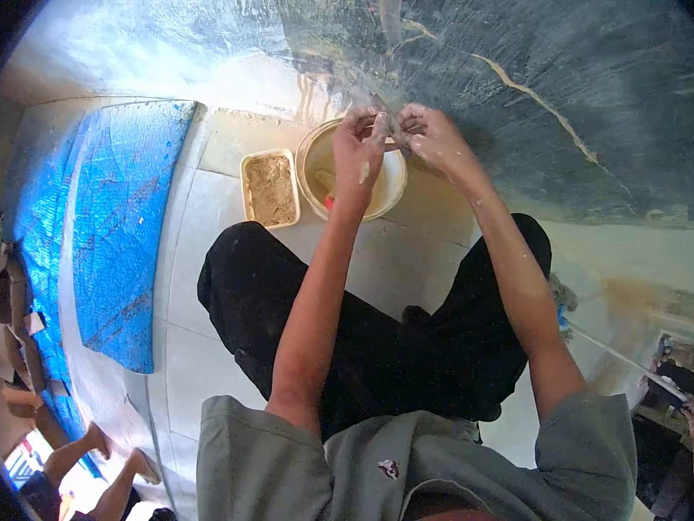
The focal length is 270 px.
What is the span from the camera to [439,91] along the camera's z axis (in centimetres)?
30.6

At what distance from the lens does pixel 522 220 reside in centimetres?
35.1

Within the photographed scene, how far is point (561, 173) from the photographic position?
1.153ft

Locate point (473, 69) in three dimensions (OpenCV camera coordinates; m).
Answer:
(0.146, -0.232, 0.233)

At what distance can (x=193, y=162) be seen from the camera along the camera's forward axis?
0.552 metres

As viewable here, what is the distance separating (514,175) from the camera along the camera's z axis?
1.445 feet

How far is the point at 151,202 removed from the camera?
20.59 inches

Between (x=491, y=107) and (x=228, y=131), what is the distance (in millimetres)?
574

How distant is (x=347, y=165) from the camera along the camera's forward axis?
0.951 feet

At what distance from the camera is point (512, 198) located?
0.517 m

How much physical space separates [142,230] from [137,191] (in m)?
0.102

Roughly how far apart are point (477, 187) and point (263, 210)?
0.451m

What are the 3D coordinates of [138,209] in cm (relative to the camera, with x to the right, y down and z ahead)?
(-53.1, -13.0, 51.5)

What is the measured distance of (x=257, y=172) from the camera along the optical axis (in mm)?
556

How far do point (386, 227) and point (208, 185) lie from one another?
45.6 centimetres

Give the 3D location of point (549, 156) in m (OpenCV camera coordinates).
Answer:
(0.336, -0.179, 0.328)
